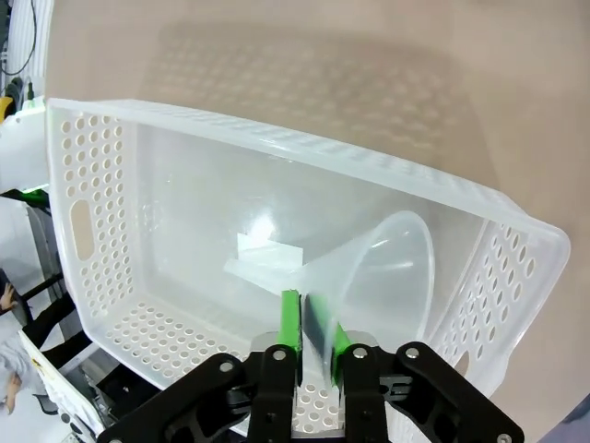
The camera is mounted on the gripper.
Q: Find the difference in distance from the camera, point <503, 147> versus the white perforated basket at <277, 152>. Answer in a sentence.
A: It's 0.027 metres farther away.
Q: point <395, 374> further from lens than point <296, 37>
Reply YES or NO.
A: NO
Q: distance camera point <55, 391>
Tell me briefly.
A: 1.181 metres from the camera.
